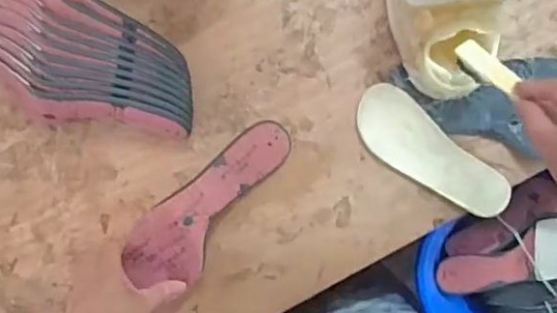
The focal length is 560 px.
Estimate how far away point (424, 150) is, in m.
0.590
